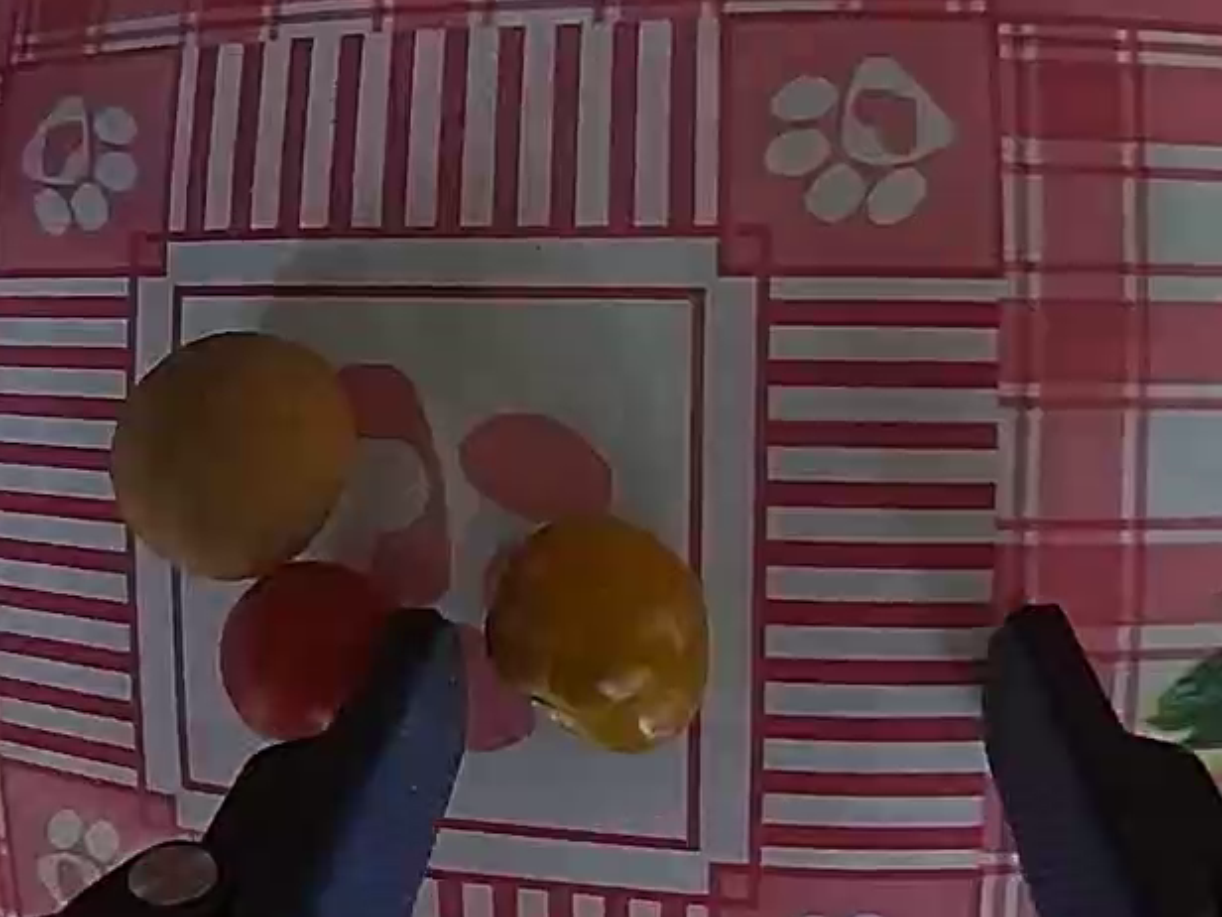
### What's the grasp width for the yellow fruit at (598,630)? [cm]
2.2 centimeters.

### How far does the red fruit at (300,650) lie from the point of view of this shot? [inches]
4.6 inches.

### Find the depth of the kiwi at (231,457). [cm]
11.3 centimeters.

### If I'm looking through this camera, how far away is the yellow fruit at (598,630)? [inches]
4.4 inches.

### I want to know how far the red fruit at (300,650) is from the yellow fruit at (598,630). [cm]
3.3 centimeters.

